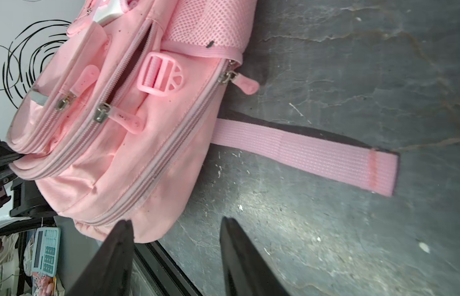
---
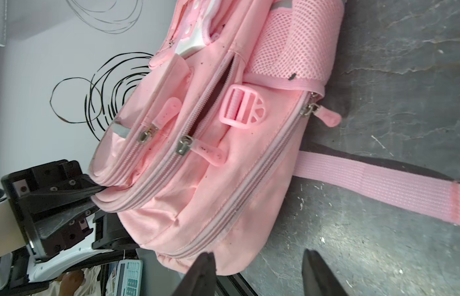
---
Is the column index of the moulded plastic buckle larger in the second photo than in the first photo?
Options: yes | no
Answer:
yes
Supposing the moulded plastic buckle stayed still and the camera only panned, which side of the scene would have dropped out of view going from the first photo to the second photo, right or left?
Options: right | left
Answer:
right
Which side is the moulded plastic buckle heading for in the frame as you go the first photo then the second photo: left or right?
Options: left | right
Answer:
right
